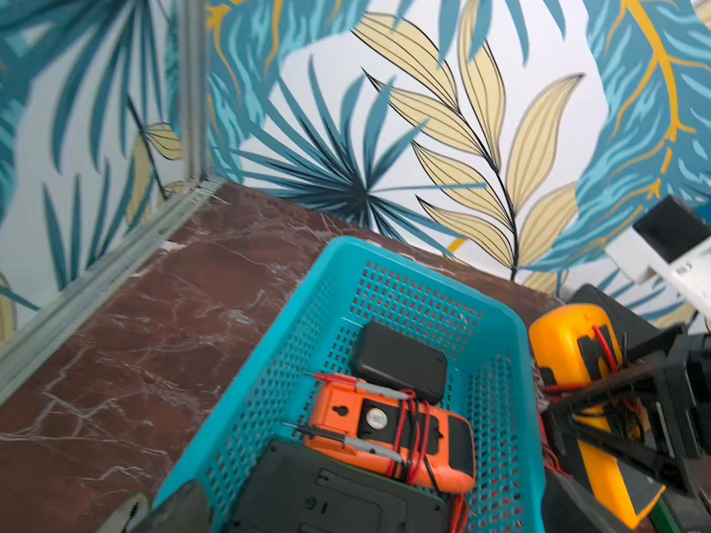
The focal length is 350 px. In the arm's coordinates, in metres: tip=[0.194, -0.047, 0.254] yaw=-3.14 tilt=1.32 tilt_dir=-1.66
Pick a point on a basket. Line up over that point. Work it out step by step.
Basket: at (419, 287)
Spot straight below the gripper: below the image
Offset right in the image ≈ 0.117 m
Offset up in the image ≈ 0.304 m
Image right, in the arm's axes = (cos(yaw), sin(yaw)) = (cos(-3.14), sin(-3.14)) = (-1.000, -0.002)
Image up, in the arm's axes = (-sin(yaw), cos(yaw)) = (0.002, -1.000)
Move = offset right * image right + offset up * image up = 0.117 * (-1.000, -0.002) + 0.304 * (0.002, -1.000) = (-0.116, -0.304) m
New position = tip + move = (0.194, -0.047) + (-0.116, -0.304) = (0.078, -0.351) m
Distance to move = sqrt((-0.116)^2 + (-0.304)^2) = 0.325 m
Lined up already (within 0.02 m)? 0.325 >= 0.02, so no
